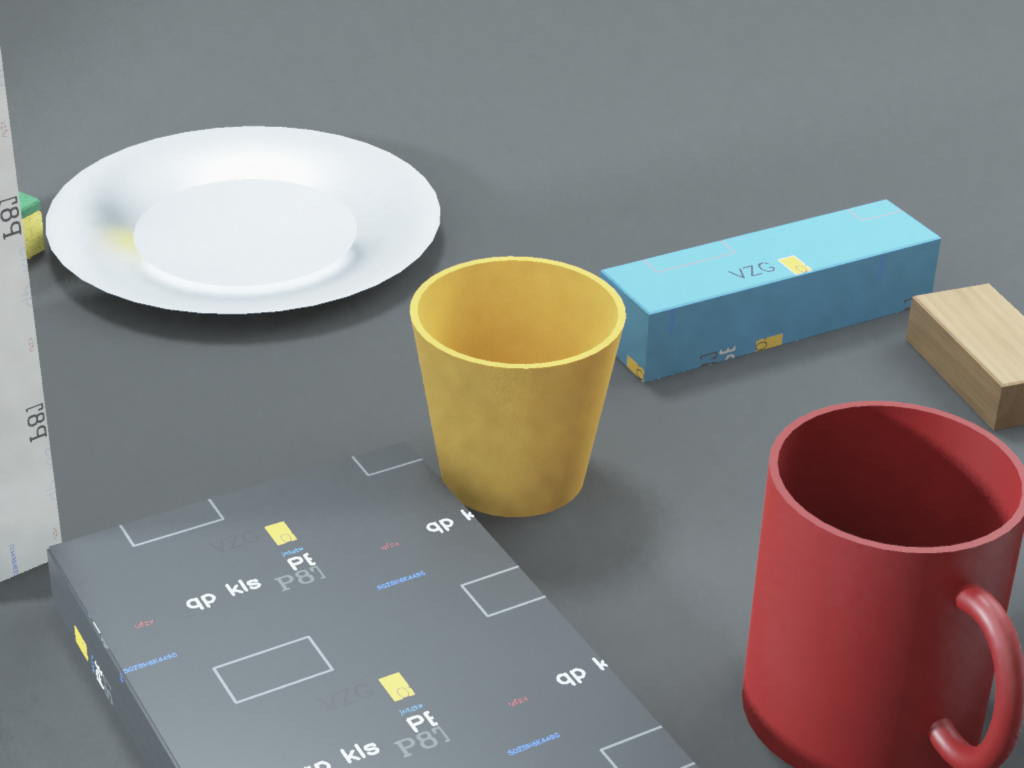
Need depth of the spot at pixel <420, 337> from the camera. Give it in cm. Say it as you would aloud. Eighty-two centimetres
From this vantage point, how far off is the mug at <880, 612> in cm? Say it as you would aloud. Sixty-eight centimetres
Taking 160 centimetres as the threshold, is the cup at <515, 410> beyond it from the camera? Yes or no? No
camera to the box at <770, 288> distance pls
Give it in cm. Say it as you would aloud. Ninety-five centimetres
From this vantage point, how far off is the block at <974, 348> in cm? Say it as you would aloud. Ninety-three centimetres
the depth at the spot at pixel <73, 191> in cm? Say it as you would aloud. One hundred six centimetres
How far into the scene is the spot at pixel <191, 14>, counting from the camera in cm? Say it as you would aloud. One hundred thirty centimetres
